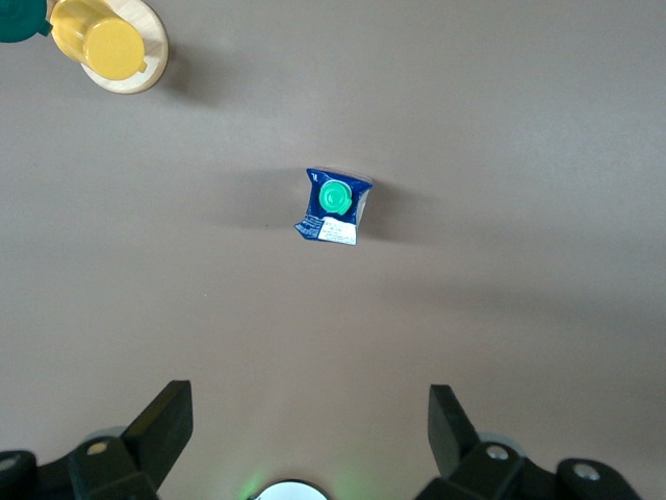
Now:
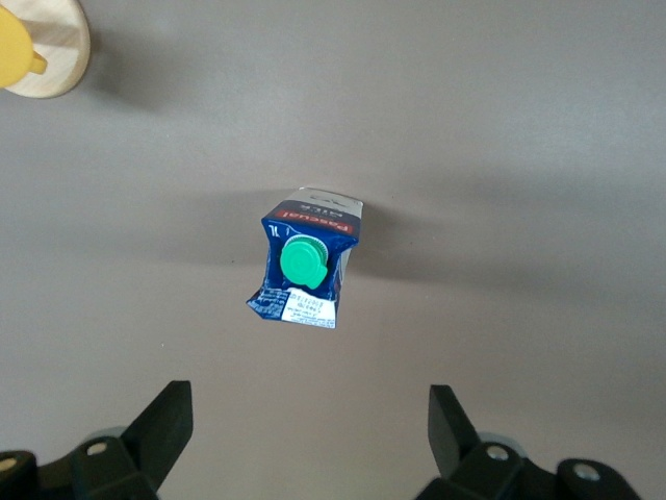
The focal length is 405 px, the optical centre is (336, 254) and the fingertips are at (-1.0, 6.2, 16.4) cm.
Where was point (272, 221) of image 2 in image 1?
[313, 170]
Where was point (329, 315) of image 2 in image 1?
[351, 234]
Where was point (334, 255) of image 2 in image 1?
[356, 194]
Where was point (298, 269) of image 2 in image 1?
[331, 201]
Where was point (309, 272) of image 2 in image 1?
[339, 203]
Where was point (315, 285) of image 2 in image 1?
[343, 212]
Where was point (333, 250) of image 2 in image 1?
[355, 191]
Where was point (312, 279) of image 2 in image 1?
[341, 208]
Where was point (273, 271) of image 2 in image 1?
[313, 204]
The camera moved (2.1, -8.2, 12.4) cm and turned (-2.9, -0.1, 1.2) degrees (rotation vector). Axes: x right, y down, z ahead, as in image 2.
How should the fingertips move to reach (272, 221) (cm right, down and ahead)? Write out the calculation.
In image 1: (313, 170)
Lens distortion: small
Without the rotation = (313, 170) rotated by (2.9, 0.1, -1.2) degrees = (311, 149)
Shift in y = 149 - 221 = -72 px
Pixels from centre = 149 - 254 = -105 px
Depth = (focal length * move down - pixels from centre * move ahead) / shift = (405 * (-8.2) - (-105) * 12.4) / (-72) = (-3321 - (-1302)) / (-72) = -2019 / (-72) = 28.0 cm
Right of the camera = (x - centre x) * depth / focal length = (272 - 336) * 28.0 / 405 = -4.4 cm
Down from the camera = (y - centre y) * depth / focal length = (221 - 254) * 28.0 / 405 = -2.3 cm
From the fingertips = (right, down, depth) - fingertips = (-4.4, -2.3, 28.0) - (-1.0, 6.2, 16.4) = (-3.4, -8.5, 11.6) cm
Between the fingers? no
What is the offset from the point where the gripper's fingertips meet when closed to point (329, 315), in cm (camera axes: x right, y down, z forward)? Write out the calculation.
In image 1: (351, 234)
Lens distortion: small
Without the rotation = (351, 234) rotated by (2.9, 0.1, -1.2) degrees = (351, 213)
Shift in y = 213 - 315 = -102 px
Pixels from centre = 213 - 254 = -41 px
Depth = (focal length * move down - pixels from centre * move ahead) / shift = (405 * (-8.2) - (-41) * 12.4) / (-102) = (-3321 - (-508.4)) / (-102) = -2812.6 / (-102) = 27.6 cm
Right of the camera = (x - centre x) * depth / focal length = (329 - 336) * 27.6 / 405 = -0.5 cm
Down from the camera = (y - centre y) * depth / focal length = (315 - 254) * 27.6 / 405 = 4.2 cm
From the fingertips = (right, down, depth) - fingertips = (-0.5, 4.2, 27.6) - (-1.0, 6.2, 16.4) = (0.5, -2.0, 11.2) cm
Between the fingers? no
